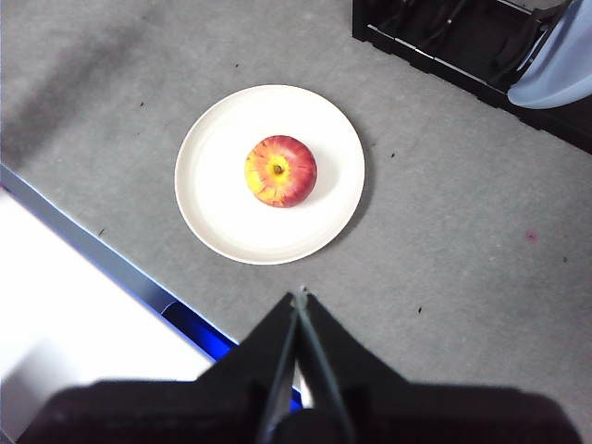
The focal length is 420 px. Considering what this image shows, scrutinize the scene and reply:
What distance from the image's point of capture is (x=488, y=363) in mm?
389

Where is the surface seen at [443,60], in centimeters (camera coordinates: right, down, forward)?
(15.2, -17.4, 45.4)

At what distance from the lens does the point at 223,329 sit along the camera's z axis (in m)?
0.417

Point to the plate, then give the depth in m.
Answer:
(222, 217), 0.441 m

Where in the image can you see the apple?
(281, 171)

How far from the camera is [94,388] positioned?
0.184 ft

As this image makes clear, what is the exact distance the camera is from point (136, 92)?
1.649 feet

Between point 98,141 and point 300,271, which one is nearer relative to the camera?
point 300,271

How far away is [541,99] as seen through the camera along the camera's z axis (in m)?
0.362

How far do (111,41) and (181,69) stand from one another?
0.105 m

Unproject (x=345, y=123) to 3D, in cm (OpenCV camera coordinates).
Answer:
(4.5, -10.4, 44.5)

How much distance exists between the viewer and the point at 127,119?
1.621 feet

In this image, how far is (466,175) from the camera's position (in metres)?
0.438

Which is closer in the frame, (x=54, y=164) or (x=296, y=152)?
(x=296, y=152)

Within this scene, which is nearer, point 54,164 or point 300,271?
point 300,271

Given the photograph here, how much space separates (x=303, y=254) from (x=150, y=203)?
0.185 metres

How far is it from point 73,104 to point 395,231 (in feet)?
1.342

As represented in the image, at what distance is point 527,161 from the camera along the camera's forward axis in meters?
0.435

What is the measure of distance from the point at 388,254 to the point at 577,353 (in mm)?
191
